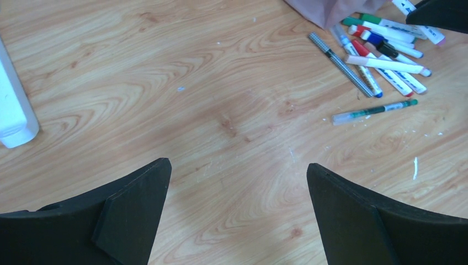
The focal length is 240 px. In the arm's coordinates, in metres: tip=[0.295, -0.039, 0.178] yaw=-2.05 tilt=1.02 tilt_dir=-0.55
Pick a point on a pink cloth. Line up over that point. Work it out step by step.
Pink cloth: pixel (325, 12)
Where the gripper would land: (221, 166)
Gap right in the picture ≈ 0.139 m
Gap up in the picture ≈ 0.220 m
Picture right, in the arm's axes = (cos(yaw), sin(yaw)) = (cos(-2.05), sin(-2.05)) = (-0.461, -0.887)
Picture up, in the arm's axes = (-sin(yaw), cos(yaw)) = (0.887, -0.461)
Move = gap right × picture right + gap up × picture up = 0.139 × (-0.461, -0.887) + 0.220 × (0.887, -0.461) = (0.131, -0.225) m
Target = tip + move = (0.295, -0.039) + (0.131, -0.225) = (0.426, -0.264) m
Distance to move = √(0.131² + (-0.225)²) = 0.260 m
Lined up already (within 0.02 m)? 0.260 ≥ 0.02, so no
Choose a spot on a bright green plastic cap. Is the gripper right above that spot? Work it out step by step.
Bright green plastic cap: pixel (367, 17)
Where the gripper would land: (221, 166)
Gap right in the picture ≈ 0.213 m
Gap up in the picture ≈ 0.228 m
Picture right, in the arm's axes = (cos(yaw), sin(yaw)) = (cos(-2.05), sin(-2.05)) = (-0.461, -0.887)
Picture up, in the arm's axes = (-sin(yaw), cos(yaw)) = (0.887, -0.461)
Move = gap right × picture right + gap up × picture up = 0.213 × (-0.461, -0.887) + 0.228 × (0.887, -0.461) = (0.104, -0.294) m
Target = tip + move = (0.295, -0.039) + (0.104, -0.294) = (0.399, -0.333) m
Distance to move = √(0.104² + (-0.294)²) = 0.312 m
Lined up (within 0.02 m)? 0.312 ≥ 0.02, so no
